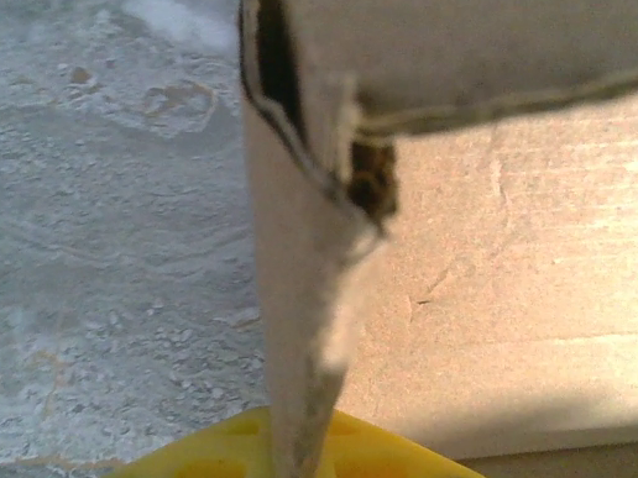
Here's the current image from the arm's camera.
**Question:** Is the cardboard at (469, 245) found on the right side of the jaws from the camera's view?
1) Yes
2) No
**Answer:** 1)

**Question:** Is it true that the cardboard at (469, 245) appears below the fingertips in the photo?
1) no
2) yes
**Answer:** 1)

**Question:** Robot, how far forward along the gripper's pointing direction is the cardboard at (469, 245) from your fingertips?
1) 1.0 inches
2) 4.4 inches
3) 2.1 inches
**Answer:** 3)

